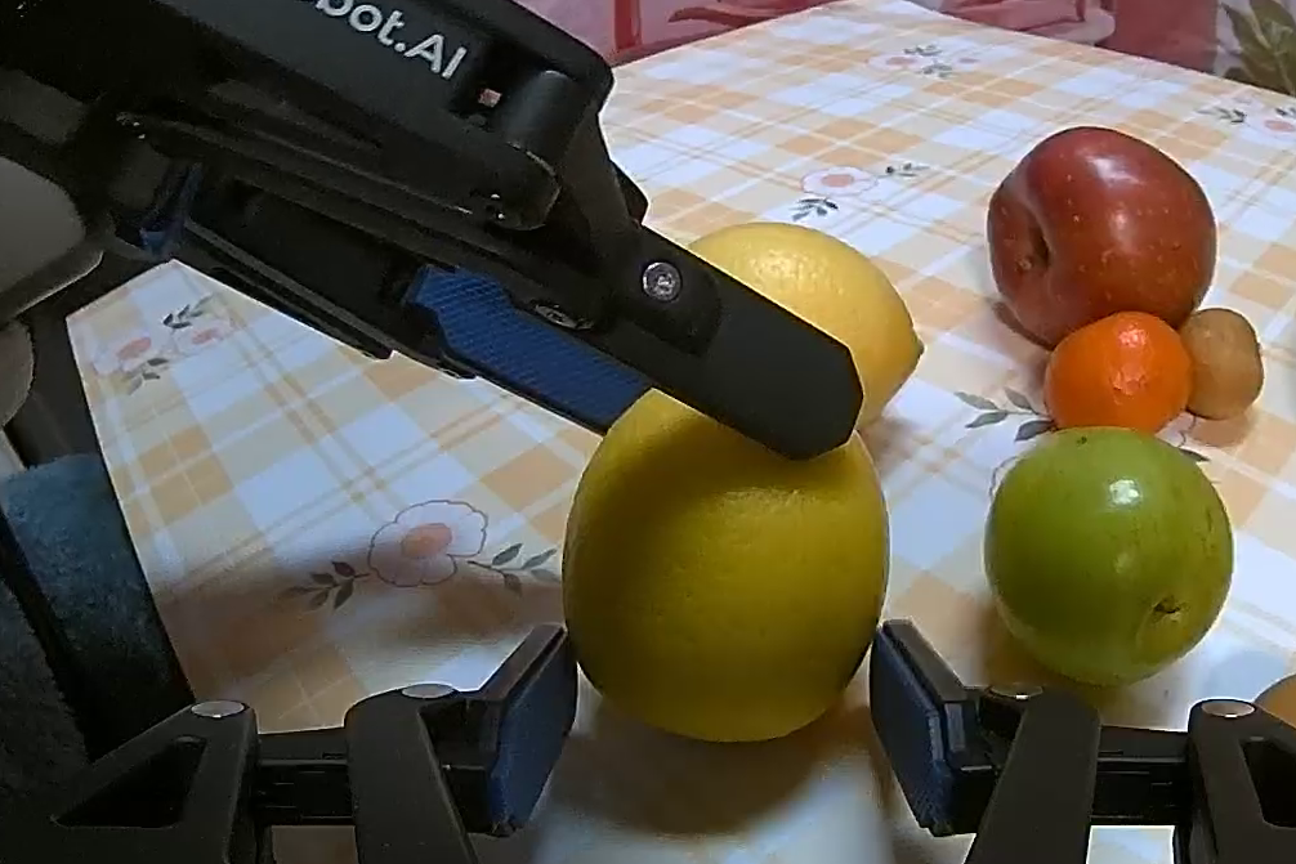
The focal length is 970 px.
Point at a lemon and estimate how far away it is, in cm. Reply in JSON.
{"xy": [720, 572], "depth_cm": 12.5}
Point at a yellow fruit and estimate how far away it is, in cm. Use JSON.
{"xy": [800, 271], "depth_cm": 20.8}
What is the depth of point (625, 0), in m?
0.686
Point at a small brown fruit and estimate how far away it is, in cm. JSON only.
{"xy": [1221, 345], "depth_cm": 21.2}
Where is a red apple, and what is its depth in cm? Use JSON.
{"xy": [1100, 223], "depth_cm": 21.7}
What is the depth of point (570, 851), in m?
0.154
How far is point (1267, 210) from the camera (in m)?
0.320
